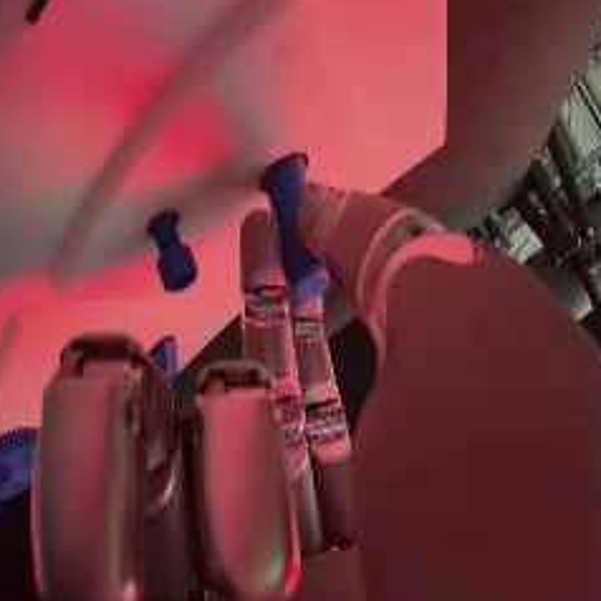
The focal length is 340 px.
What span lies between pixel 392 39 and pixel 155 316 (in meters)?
0.15

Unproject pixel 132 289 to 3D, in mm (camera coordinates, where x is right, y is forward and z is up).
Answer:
(-73, 141, 5)

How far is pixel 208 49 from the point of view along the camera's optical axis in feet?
0.26

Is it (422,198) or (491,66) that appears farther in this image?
(422,198)

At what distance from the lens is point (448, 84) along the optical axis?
0.492ft

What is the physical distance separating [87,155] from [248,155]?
54 mm

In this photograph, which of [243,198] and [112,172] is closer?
[112,172]

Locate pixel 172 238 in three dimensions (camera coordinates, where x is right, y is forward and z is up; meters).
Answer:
(-0.044, 0.115, 0.017)

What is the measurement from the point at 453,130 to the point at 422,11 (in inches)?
4.48

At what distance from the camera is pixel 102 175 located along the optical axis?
0.09 meters

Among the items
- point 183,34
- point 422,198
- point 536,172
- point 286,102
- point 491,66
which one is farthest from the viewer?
point 536,172

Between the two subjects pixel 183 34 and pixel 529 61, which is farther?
pixel 529 61

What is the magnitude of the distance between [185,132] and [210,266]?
8.0cm

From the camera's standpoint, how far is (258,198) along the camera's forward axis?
14.3cm

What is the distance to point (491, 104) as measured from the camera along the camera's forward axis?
0.19 metres

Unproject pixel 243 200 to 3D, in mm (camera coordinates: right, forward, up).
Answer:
(-24, 139, 33)

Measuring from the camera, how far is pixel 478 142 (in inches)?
9.35

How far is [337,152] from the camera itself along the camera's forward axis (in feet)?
0.50

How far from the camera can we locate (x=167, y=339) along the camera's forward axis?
0.656 feet

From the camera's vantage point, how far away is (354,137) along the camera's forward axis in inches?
5.89

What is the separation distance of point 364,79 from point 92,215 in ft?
0.33

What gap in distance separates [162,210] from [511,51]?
18.0cm

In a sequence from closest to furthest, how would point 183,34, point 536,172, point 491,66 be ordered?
1. point 183,34
2. point 491,66
3. point 536,172
